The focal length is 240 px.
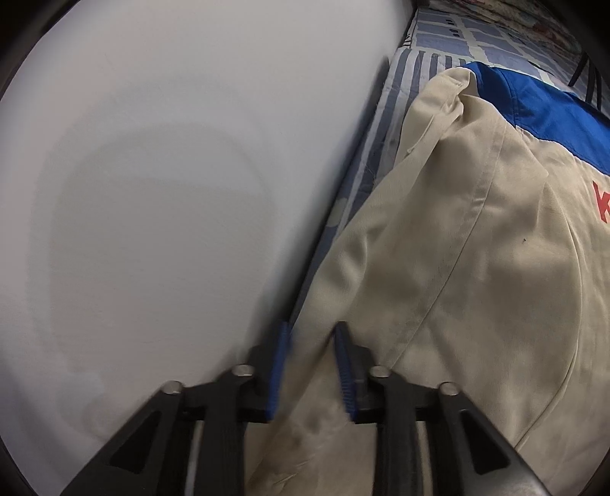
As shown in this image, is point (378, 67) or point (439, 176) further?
point (378, 67)

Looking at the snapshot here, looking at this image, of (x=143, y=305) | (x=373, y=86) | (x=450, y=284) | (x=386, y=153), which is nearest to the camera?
(x=143, y=305)

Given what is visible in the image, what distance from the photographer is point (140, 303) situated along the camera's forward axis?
3.33 inches

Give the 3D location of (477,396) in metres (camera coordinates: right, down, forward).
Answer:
(0.098, 0.077, 0.093)

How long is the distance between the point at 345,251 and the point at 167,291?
0.307 feet

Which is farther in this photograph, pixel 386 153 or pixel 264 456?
pixel 386 153

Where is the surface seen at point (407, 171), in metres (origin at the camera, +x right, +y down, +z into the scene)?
(0.060, -0.054, 0.125)

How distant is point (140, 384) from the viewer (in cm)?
8.5

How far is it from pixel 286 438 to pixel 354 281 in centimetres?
11.5

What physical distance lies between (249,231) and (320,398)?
109 millimetres

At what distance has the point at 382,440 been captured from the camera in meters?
0.047

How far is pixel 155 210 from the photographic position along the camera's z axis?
0.084 m

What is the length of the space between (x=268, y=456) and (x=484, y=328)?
0.546ft

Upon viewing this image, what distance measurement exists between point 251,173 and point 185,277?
67 mm

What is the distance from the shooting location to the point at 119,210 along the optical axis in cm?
6.9

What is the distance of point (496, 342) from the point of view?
3.87 inches

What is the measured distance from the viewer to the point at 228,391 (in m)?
0.064

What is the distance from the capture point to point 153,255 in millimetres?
88

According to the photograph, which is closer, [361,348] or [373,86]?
[361,348]

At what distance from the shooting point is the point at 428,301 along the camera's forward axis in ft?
0.392

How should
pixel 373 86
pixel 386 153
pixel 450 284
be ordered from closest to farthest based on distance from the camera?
1. pixel 450 284
2. pixel 386 153
3. pixel 373 86

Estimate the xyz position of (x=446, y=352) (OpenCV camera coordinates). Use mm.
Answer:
(79, 51, 110)

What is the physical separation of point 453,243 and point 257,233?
116 millimetres

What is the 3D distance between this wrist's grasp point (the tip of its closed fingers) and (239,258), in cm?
5.6

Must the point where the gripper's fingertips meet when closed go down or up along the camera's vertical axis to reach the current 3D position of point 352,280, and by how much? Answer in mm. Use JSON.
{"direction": "up", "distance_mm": 27}

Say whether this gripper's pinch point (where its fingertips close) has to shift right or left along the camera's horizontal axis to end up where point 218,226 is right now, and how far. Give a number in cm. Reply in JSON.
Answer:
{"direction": "left", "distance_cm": 4.7}

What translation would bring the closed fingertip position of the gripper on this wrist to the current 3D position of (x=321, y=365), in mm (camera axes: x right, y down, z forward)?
(8, 24, 1)
